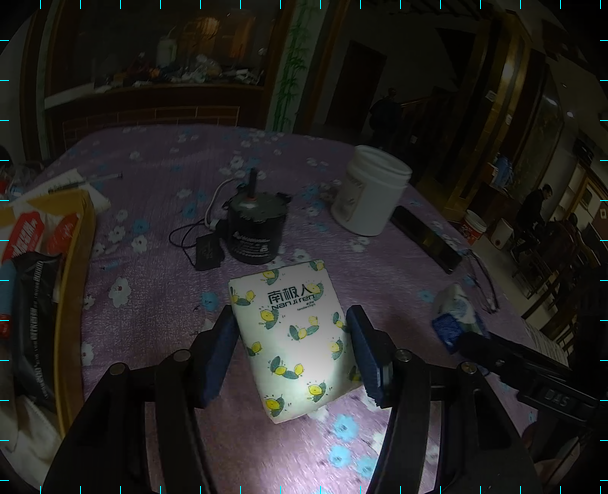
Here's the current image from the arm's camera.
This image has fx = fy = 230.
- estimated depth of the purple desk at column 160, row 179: 30.8 cm
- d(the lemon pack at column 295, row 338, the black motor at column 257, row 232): 12.7 cm
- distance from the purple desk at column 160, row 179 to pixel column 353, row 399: 37.1 cm
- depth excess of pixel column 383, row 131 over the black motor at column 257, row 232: 254.8 cm
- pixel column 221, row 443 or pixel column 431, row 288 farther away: pixel column 431, row 288
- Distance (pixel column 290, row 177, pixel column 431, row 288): 29.4 cm
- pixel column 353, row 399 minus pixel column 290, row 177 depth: -25.4 cm
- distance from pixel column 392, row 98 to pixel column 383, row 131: 52.2 cm
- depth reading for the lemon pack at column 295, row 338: 10.0 cm
